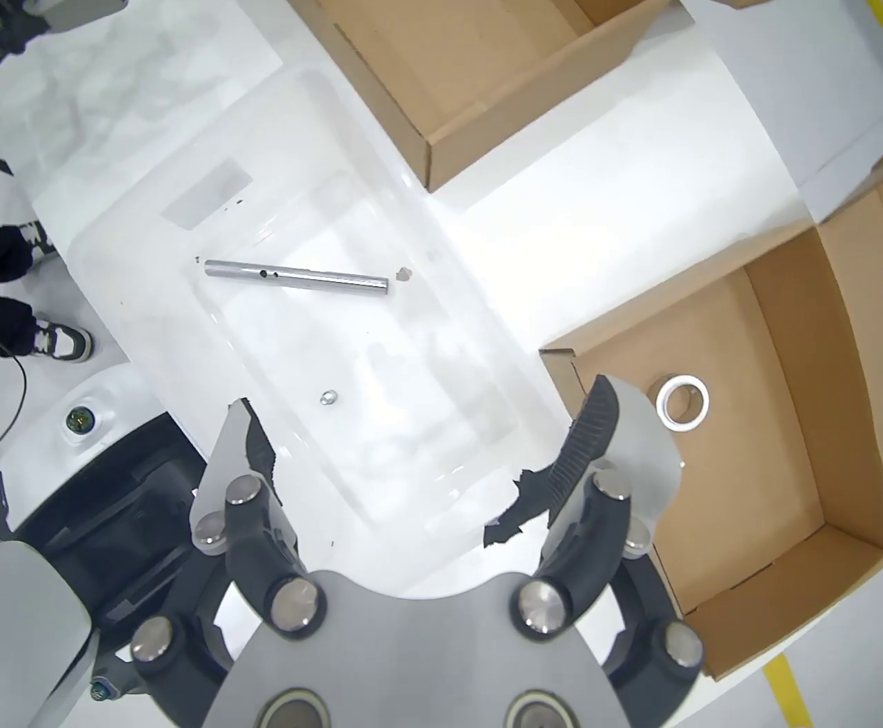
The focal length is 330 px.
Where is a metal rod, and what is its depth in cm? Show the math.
Pixel: (219, 269)
Endpoints: (204, 268), (387, 287)
Span in the image = √((387 - 204)² + (287 - 268)²) = 184 px
Physical span ≈ 15.7 cm
Distance from the camera = focal length × physical span / span in the image = 330 × 15.7 / 184 = 28.2 cm
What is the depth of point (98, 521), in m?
0.56
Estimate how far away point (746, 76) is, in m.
0.28
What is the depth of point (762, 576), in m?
0.30
